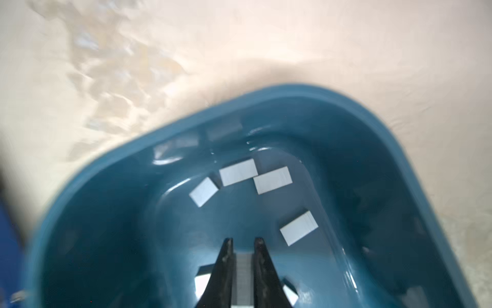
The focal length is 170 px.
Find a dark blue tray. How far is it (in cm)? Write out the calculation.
Pixel: (386, 127)
Edge pixels: (57, 195), (425, 195)
Apparent size = 425 - 57 = 368 px
Actual size ~ 15.2 cm
Distance from the camera = focal length * actual size / apparent size = 170 * 15.2 / 368 = 7.0 cm
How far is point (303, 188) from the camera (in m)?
0.13
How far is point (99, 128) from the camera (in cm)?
14.4
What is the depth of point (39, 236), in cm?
7.0
